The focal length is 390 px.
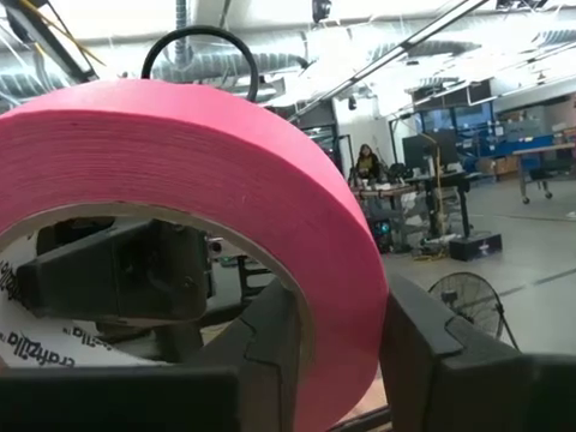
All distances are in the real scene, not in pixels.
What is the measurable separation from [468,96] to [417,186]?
60.45 inches

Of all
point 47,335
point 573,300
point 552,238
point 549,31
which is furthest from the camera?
point 549,31

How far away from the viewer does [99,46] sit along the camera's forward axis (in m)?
3.844

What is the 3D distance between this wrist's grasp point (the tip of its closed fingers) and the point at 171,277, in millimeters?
86

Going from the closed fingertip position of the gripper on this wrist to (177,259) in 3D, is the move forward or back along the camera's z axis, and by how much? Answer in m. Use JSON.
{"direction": "forward", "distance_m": 0.060}

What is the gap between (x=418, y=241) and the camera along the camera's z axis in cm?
508.4

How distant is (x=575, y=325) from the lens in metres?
2.502

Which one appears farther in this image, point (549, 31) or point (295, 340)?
point (549, 31)

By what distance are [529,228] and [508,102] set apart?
175.8 cm

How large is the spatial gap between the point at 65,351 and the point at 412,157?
530.5 cm

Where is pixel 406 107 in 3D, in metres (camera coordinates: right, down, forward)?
(1.652, -1.511, 5.392)

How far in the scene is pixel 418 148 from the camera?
4.984m

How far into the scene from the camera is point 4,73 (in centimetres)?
387.2

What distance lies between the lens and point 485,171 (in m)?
5.487

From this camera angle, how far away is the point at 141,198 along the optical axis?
0.078 metres

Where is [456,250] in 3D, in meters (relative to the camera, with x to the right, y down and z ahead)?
(1.959, 0.399, 4.454)

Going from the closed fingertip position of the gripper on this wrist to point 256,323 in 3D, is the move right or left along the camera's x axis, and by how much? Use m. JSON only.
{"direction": "left", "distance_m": 0.019}

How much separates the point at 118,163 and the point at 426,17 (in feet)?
16.904

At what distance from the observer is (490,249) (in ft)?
14.354

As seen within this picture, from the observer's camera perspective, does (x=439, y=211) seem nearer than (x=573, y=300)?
No

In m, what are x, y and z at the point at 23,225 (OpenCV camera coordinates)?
(-0.055, 0.002, 0.081)

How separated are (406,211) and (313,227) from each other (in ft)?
17.770

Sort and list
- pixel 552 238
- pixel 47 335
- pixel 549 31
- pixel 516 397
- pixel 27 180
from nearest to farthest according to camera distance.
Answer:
pixel 516 397 → pixel 27 180 → pixel 47 335 → pixel 552 238 → pixel 549 31

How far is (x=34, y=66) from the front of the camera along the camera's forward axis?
153.99 inches

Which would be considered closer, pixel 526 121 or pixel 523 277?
pixel 523 277

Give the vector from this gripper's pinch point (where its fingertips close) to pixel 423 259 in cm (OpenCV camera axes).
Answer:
(162.2, 51.2, 454.9)

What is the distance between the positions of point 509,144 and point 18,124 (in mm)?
6239
